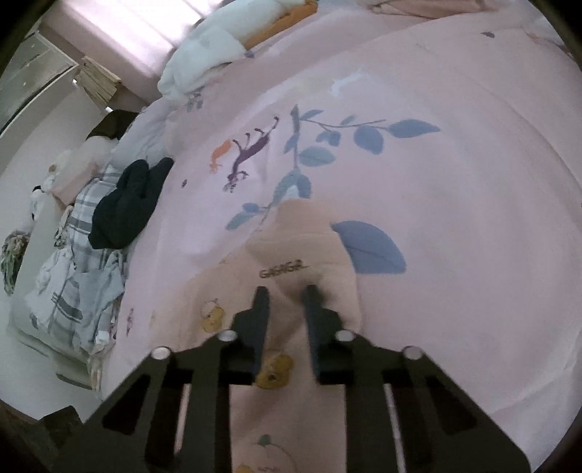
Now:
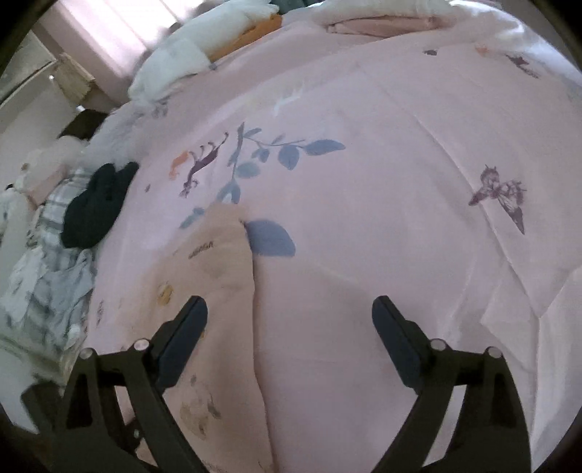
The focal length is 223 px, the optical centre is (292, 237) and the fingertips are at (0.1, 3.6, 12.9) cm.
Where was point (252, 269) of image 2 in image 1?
[357, 293]
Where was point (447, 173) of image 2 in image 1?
[555, 168]
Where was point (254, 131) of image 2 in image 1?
[313, 112]
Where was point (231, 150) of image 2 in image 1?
[287, 135]
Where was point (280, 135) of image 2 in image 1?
[350, 115]
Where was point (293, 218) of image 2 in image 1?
[396, 221]
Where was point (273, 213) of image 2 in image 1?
[366, 211]
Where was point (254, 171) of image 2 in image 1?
[324, 157]
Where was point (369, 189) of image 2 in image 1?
[487, 185]
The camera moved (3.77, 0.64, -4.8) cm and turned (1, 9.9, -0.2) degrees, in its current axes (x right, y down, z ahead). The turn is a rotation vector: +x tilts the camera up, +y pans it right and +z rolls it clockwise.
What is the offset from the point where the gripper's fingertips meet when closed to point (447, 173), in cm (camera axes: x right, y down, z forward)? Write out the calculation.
Same point in image 1: (555, 168)
Lens distortion: too large to triangulate
Estimated depth ~ 12.7 cm
Right of the camera ~ 11.2 cm
Down from the camera ~ -4.6 cm
Offset = (right, down, depth) - fingertips = (11.2, -4.6, 12.7) - (0.1, 3.6, 12.9) = (11.1, -8.2, -0.2) cm
Between the fingers? no
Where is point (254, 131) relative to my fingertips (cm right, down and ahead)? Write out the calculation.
Same point in image 1: (313, 112)
Lens distortion: too large to triangulate
Estimated depth ~ 28.2 cm
Right of the camera ~ -5.2 cm
Down from the camera ~ -14.8 cm
Offset = (right, down, depth) - fingertips = (-5.2, -14.8, 28.2) - (0.1, 3.6, 12.9) = (-5.3, -18.4, 15.3) cm
Between the fingers? no
